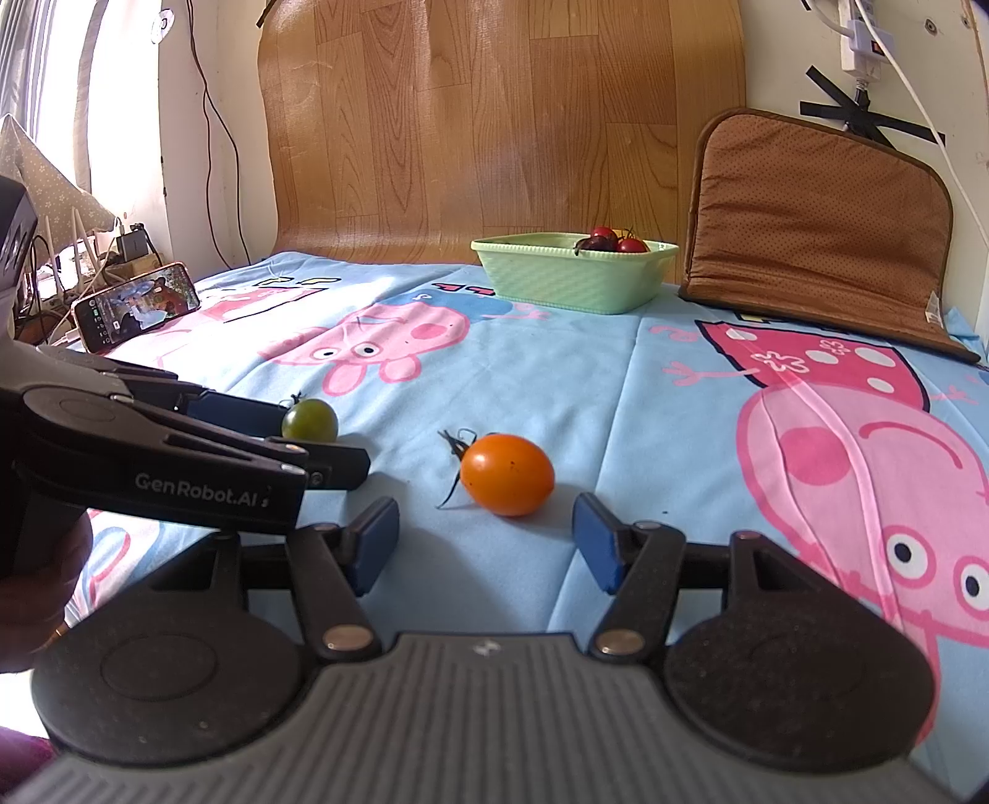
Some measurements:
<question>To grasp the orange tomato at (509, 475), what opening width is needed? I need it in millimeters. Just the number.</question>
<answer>35</answer>
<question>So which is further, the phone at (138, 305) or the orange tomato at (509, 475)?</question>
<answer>phone</answer>
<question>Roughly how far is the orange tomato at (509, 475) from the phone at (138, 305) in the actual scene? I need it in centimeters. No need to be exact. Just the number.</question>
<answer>51</answer>
